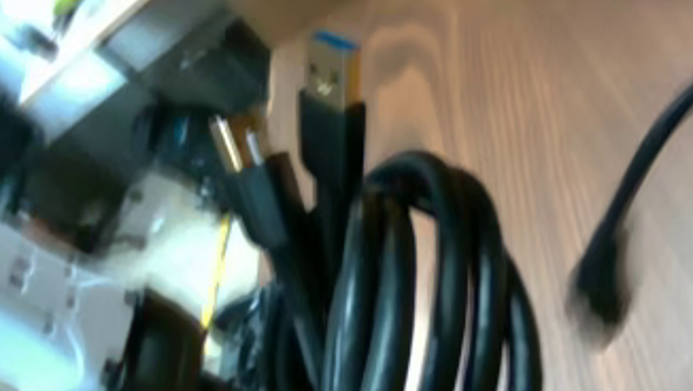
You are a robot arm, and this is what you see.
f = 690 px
1. Distance from the point at x=466, y=79 to the point at x=7, y=177 in centimeters? Leave out the unit.
228.4
2. Distance from the point at x=362, y=358 to the point at x=13, y=41 in centimeters? Leave out the unit.
230.7
3. Distance from the point at x=1, y=370 to the point at x=640, y=368 in centimeters? Leave out the unit.
31.9
4. distance camera the point at x=1, y=370
(Unit: centimeters) Leave out the unit.
32.5
5. Is the point at x=13, y=41 less than 300 cm out from the lens? Write 1 for yes and 0 for no.
1
